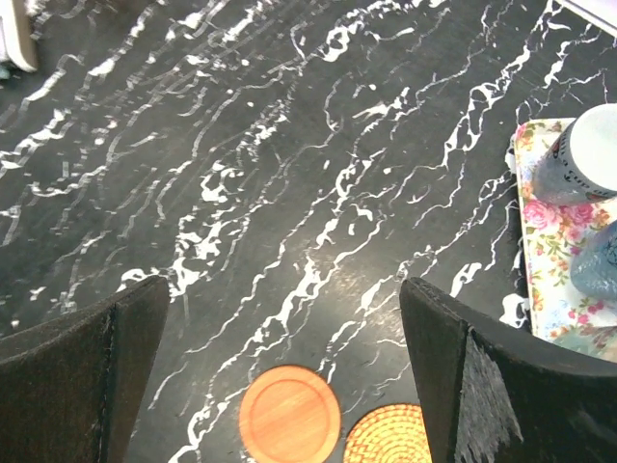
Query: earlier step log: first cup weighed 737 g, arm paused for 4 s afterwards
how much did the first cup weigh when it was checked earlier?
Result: 737 g
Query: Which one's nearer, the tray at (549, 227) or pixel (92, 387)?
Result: pixel (92, 387)
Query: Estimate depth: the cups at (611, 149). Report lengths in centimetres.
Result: 30.9 cm
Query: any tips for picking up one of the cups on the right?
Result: grip it gently and keep it upright
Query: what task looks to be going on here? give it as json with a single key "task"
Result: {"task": "probably moving cups between the floral tray and the round coasters"}
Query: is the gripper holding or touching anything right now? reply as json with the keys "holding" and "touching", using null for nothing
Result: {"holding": null, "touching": null}
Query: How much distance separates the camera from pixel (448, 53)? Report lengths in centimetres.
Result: 43.0 cm
